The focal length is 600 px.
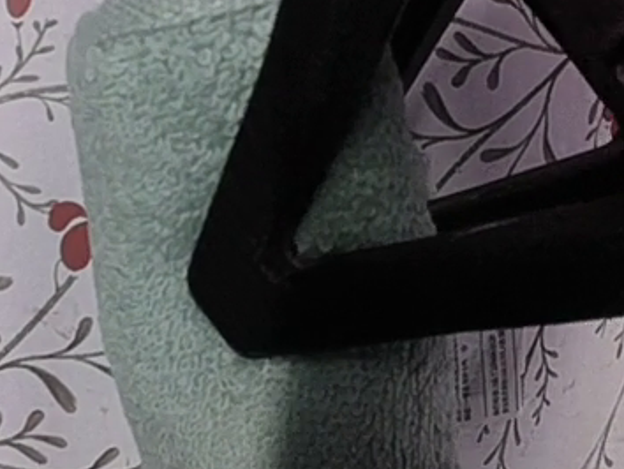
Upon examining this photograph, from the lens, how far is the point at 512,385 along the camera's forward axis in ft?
0.464

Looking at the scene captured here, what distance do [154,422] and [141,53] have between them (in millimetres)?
58

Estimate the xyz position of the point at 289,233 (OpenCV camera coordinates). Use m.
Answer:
(-0.003, 0.000, 0.075)

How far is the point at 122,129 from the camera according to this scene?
0.269 ft

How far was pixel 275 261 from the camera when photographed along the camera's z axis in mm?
75

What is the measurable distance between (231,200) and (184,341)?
2.6 centimetres

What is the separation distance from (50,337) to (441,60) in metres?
0.102

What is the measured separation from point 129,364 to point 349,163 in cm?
5.0

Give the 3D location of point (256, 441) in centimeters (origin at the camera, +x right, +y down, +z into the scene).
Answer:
(-0.8, 3.0, 8.4)

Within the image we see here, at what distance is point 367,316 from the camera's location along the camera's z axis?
0.228 ft

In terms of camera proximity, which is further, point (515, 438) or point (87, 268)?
point (515, 438)

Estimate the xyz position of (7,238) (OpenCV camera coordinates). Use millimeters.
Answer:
(-60, 1, 109)

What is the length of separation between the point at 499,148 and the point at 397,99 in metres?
0.063

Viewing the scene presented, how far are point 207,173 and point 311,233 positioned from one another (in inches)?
0.68

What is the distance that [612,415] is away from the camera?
15.3cm

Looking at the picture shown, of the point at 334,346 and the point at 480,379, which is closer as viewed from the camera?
the point at 334,346

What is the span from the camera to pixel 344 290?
0.229 ft

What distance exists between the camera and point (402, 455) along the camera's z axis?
85 mm

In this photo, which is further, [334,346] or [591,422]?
[591,422]

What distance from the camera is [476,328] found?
0.205ft

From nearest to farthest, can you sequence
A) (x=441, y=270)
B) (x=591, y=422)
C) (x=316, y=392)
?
(x=441, y=270), (x=316, y=392), (x=591, y=422)

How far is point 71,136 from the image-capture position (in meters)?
0.110

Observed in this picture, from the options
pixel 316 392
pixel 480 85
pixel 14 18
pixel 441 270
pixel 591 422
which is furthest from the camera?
pixel 591 422
